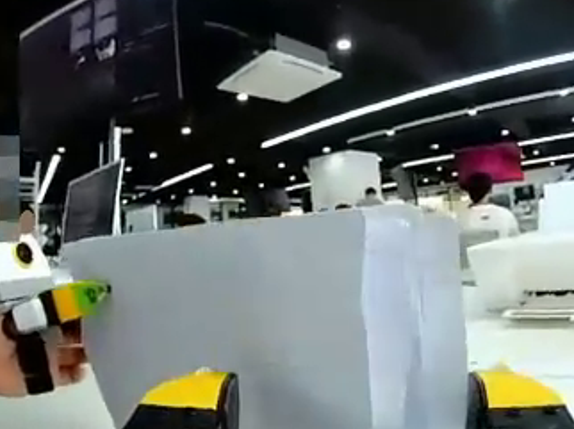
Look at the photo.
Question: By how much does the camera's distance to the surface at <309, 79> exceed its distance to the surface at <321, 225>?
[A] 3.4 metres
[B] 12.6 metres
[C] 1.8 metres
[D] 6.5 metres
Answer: A

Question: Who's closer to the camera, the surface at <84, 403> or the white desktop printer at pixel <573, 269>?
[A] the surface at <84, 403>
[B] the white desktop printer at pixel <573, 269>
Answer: A

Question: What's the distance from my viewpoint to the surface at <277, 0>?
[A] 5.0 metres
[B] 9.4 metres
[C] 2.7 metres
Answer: C

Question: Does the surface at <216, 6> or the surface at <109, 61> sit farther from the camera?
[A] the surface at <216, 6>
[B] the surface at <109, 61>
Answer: A

